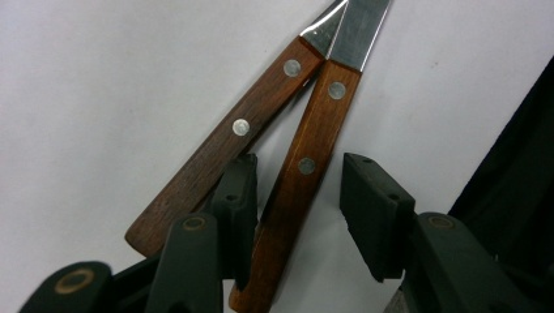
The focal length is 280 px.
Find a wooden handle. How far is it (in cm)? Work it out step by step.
Position in the image: (310, 150)
Opposite edges: (276, 183), (313, 197)
Span in pixels = sqrt((313 - 276)**2 + (197 - 183)**2) = 40 px
Real span ~ 1.5 cm
Depth = focal length * real span / span in pixels = 280 * 1.5 / 40 = 10.5 cm
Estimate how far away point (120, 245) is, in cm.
11.3
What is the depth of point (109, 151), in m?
0.110
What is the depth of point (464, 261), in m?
0.052
